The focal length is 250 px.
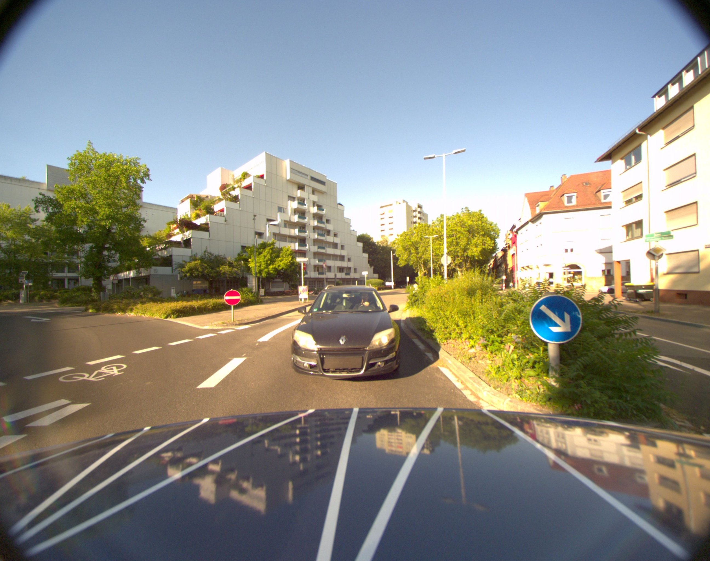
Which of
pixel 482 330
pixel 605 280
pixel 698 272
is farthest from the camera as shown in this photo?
pixel 605 280

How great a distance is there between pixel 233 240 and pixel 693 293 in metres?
48.1

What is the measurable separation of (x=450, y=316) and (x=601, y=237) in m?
43.1

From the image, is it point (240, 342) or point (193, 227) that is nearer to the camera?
point (240, 342)

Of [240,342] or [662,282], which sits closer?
[240,342]

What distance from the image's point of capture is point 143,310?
1323cm

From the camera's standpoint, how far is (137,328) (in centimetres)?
1008

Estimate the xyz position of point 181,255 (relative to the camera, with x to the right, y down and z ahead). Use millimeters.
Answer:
(-24596, -3837, 35037)

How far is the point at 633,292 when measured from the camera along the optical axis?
17637mm

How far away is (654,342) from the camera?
6.97m

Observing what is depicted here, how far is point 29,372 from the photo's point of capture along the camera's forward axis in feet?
16.7

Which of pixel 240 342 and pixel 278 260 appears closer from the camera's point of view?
pixel 240 342

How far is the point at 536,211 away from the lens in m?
41.1

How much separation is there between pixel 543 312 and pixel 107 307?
21.7 m

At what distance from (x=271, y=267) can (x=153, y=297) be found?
59.0ft

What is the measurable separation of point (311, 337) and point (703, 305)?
2228 centimetres

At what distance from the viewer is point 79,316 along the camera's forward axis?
14868 millimetres

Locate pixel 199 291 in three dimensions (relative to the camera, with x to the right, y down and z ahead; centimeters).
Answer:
(-2162, 120, 3443)

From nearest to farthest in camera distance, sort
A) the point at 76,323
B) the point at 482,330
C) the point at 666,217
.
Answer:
the point at 482,330
the point at 76,323
the point at 666,217

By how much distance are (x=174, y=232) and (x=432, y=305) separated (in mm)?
48649

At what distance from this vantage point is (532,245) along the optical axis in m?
40.9

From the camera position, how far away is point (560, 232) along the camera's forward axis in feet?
117

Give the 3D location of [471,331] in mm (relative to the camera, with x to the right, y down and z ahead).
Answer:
(2433, 1020, 5266)
